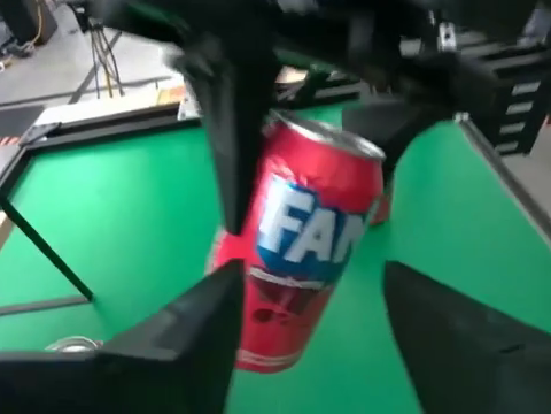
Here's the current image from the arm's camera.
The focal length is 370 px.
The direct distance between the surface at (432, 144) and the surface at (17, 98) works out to three hundred thirty centimetres.
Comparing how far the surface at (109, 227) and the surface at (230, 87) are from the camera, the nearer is the surface at (230, 87).
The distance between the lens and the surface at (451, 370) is seven centimetres.
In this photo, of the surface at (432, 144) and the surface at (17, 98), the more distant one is the surface at (17, 98).
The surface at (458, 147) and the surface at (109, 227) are fifty centimetres apart.
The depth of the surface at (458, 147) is fifty-two centimetres.
